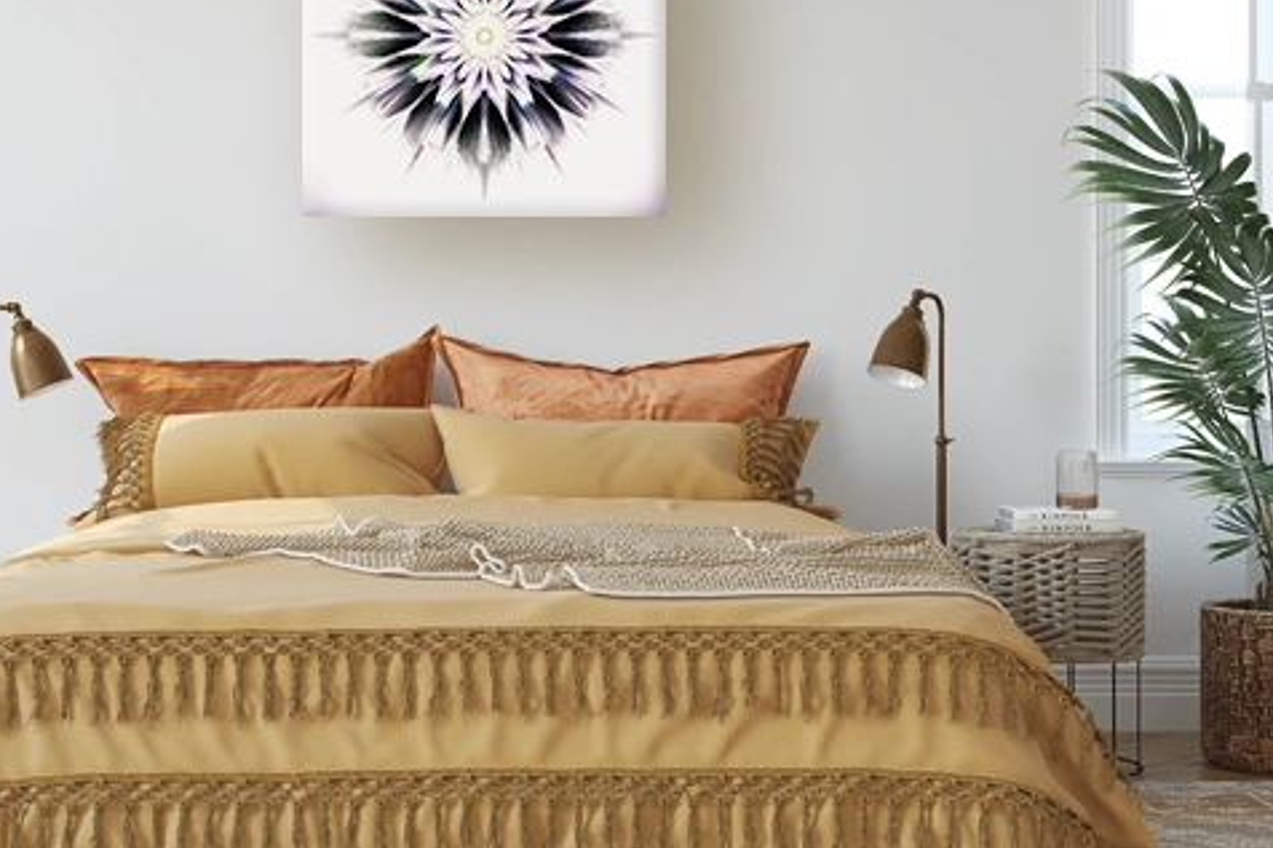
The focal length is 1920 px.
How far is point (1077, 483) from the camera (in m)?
4.88
